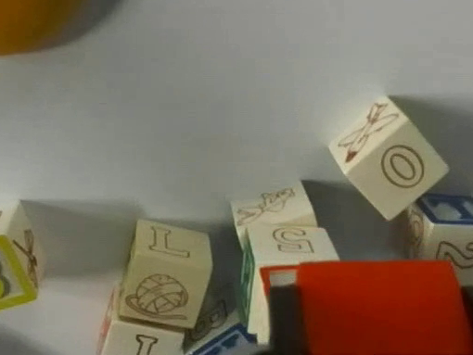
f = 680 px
If the camera fired its flash, would the orange block at pixel (389, 337) catch more of that light than the lettered block at pixel (392, 166)?
A. no B. yes

B.

Rebuilding this photo as paper cutout layers, should the lettered block at pixel (392, 166) be placed behind the orange block at pixel (389, 337)?
A. no B. yes

B.

Measured horizontally, which side edge of the photo is a shorter distance from the orange block at pixel (389, 337): right or left?
A. left B. right

B.

